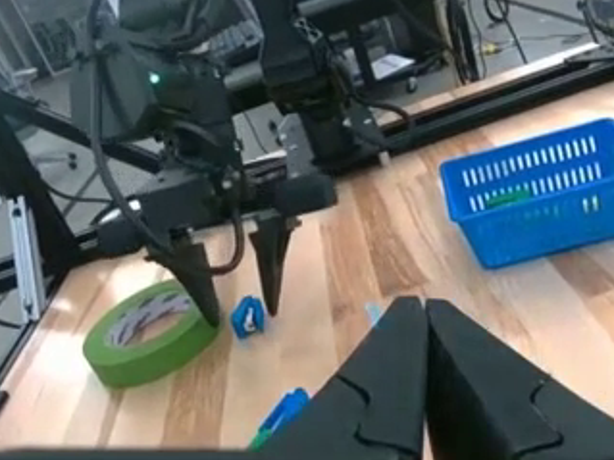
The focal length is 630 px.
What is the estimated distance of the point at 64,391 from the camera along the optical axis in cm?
55.1

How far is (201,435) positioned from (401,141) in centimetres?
44.0

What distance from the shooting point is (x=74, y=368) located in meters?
0.578

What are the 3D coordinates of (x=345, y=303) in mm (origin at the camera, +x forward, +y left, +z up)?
(513, -33, -60)

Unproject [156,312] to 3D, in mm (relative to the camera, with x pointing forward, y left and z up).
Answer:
(569, 132, -73)

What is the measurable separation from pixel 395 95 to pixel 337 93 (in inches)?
111.01

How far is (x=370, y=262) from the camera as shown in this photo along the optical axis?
553 mm

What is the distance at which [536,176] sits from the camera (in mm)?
537

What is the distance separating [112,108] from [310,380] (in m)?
0.230

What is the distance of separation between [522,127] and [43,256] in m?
0.588

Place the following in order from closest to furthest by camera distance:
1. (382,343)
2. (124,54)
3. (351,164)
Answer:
(382,343), (124,54), (351,164)

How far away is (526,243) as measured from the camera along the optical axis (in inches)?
18.13

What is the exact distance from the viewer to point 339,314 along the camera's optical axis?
1.644ft

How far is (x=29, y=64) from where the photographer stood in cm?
462.4

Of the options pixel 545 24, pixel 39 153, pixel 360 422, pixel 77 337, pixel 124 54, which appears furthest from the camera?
pixel 545 24

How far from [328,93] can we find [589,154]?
1.012 ft

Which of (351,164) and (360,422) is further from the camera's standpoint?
(351,164)

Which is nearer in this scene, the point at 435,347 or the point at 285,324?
the point at 435,347

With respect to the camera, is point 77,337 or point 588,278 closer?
point 588,278

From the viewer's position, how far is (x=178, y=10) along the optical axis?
442mm

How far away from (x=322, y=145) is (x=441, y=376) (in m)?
0.680

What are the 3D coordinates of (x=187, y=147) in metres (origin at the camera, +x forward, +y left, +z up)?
(0.459, 0.085, 0.060)

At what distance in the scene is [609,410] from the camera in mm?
314
